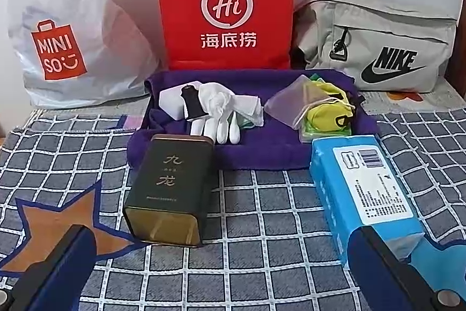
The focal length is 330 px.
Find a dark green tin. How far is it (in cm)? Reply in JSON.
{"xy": [171, 189], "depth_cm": 33.5}
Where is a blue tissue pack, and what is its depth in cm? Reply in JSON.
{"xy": [370, 195], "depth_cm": 32.6}
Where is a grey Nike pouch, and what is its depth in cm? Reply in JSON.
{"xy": [381, 44], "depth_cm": 54.1}
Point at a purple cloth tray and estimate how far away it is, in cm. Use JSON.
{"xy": [260, 154], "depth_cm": 42.6}
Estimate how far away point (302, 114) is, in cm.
46.2
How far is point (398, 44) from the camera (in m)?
0.540
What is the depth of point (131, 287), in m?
0.308
